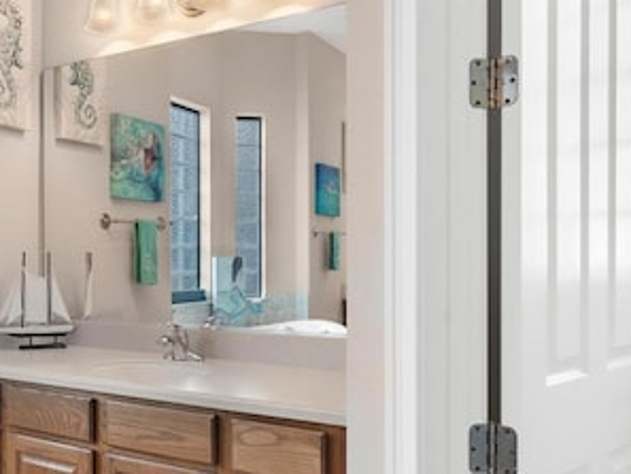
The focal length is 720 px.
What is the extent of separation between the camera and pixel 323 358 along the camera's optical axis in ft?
7.74

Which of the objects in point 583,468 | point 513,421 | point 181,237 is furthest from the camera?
point 181,237

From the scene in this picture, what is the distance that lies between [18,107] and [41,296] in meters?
0.78

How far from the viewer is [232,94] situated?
259 centimetres

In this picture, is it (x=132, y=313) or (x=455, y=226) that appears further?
(x=132, y=313)

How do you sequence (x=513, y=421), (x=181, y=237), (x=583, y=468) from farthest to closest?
(x=181, y=237)
(x=583, y=468)
(x=513, y=421)

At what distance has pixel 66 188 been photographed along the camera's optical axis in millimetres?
2847

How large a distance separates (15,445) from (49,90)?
1503 mm

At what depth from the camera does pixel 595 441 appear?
158 centimetres

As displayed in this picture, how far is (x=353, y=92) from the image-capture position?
1.43m

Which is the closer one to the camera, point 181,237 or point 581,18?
point 581,18

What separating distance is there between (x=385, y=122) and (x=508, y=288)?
36 centimetres

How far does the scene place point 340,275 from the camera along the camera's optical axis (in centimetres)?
237

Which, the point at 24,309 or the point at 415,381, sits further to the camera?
the point at 24,309

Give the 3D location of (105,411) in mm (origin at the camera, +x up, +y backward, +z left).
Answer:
(-513, -2012, 617)

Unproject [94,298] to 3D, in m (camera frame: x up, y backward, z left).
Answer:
(-0.25, -2.81, 0.90)

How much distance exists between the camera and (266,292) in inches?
98.3

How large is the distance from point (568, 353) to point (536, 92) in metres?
0.49

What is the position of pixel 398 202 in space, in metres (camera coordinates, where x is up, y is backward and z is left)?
(0.06, -1.35, -0.14)

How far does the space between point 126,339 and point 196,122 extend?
0.89m

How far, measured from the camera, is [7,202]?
2.71 m

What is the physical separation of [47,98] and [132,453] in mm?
1649

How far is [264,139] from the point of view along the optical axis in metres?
2.54
